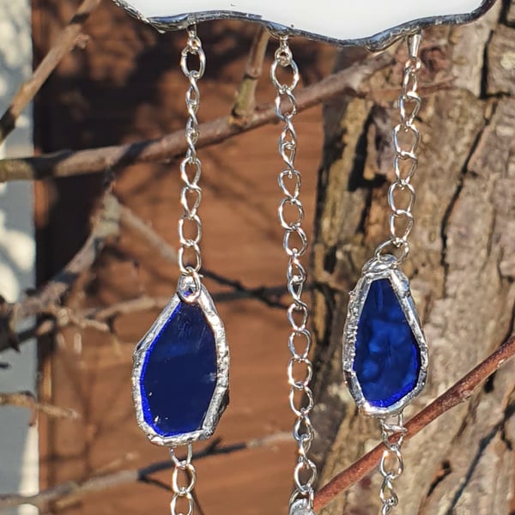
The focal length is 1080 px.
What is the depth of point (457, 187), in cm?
24.8
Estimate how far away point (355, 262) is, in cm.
25.9
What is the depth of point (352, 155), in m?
0.259
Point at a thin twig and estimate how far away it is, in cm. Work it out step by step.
Pixel: (136, 306)
Endpoints: (0, 340), (283, 288)
Apparent size = sqrt((283 - 0)^2 + (340 - 288)^2) = 288 px
Actual size: about 8.6 cm
Depth = focal length * actual size / apparent size = 1080 * 8.6 / 288 = 32.2 cm
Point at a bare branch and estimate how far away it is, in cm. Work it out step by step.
Pixel: (172, 257)
Endpoints: (120, 218), (285, 307)
Apparent size = sqrt((285 - 120)^2 + (307 - 218)^2) = 187 px
Actual size: about 5.6 cm
Depth = focal length * actual size / apparent size = 1080 * 5.6 / 187 = 32.3 cm
